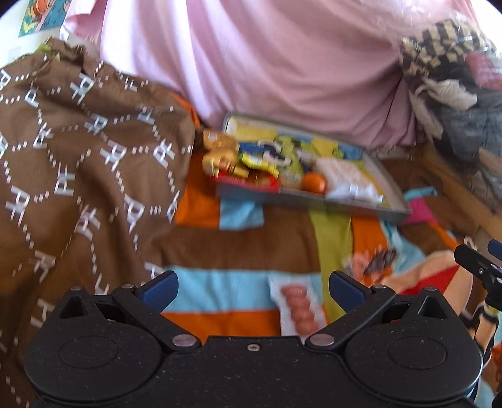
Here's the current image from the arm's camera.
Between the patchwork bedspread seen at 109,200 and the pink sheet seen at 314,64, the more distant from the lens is the pink sheet.
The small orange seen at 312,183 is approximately 3.5 cm in width.
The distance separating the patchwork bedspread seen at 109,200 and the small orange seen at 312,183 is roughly 25.5 cm.
